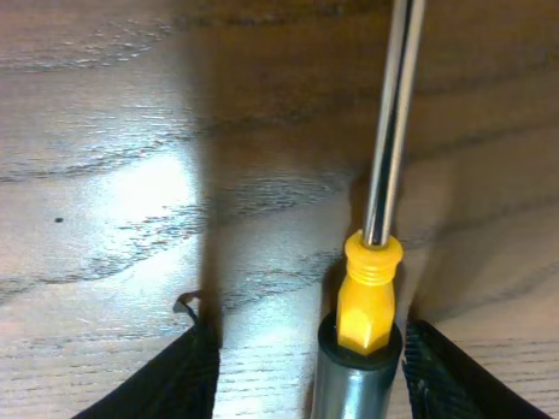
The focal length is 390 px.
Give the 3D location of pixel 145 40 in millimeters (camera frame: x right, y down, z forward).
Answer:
(-21, -27, 63)

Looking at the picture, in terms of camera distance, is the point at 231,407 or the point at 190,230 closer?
the point at 190,230

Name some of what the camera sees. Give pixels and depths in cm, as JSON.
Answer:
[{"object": "screwdriver", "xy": [366, 301], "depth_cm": 7.2}]

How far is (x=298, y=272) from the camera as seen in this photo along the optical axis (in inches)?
3.40

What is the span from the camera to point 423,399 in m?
0.08

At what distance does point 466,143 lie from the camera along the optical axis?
69 millimetres

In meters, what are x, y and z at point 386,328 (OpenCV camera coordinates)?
(0.021, 0.023, 0.075)

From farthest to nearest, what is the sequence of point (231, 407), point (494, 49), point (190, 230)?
1. point (231, 407)
2. point (190, 230)
3. point (494, 49)

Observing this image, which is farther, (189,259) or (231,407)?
(231,407)

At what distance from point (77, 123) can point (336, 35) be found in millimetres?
47

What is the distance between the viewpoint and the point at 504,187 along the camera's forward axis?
7.3 cm

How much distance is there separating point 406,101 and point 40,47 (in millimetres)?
59

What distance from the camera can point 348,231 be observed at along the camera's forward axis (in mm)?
80

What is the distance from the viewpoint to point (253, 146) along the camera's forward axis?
71 millimetres

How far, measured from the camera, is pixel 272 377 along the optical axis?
0.11 m

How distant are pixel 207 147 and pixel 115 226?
1.06 inches

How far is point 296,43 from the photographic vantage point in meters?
0.06
